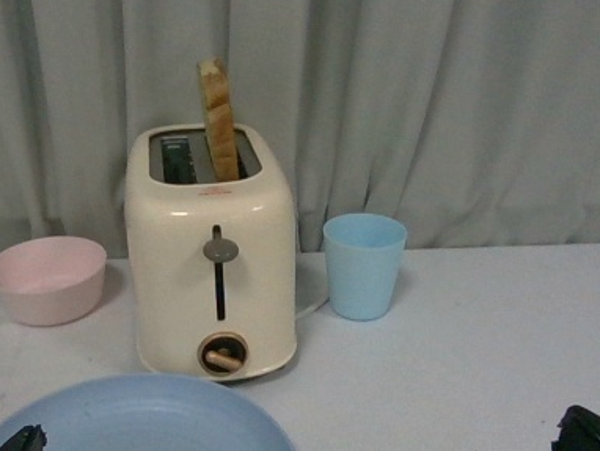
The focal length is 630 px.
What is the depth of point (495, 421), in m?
0.48
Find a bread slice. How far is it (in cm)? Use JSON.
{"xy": [214, 84], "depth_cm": 47.5}
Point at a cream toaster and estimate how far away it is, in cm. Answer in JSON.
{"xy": [211, 242], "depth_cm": 43.0}
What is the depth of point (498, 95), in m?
0.62
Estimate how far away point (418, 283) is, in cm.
65.7
